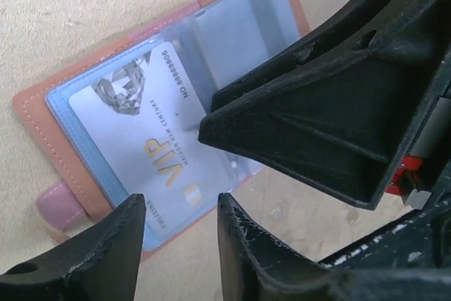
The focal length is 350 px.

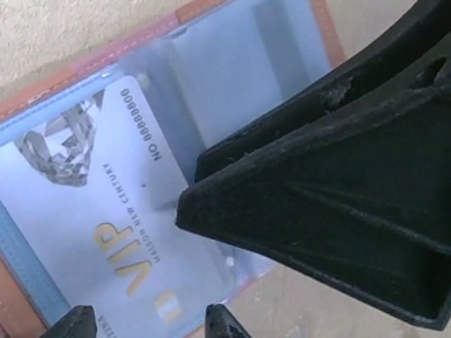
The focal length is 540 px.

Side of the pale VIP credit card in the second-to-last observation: left.
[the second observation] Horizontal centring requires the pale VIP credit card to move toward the right.
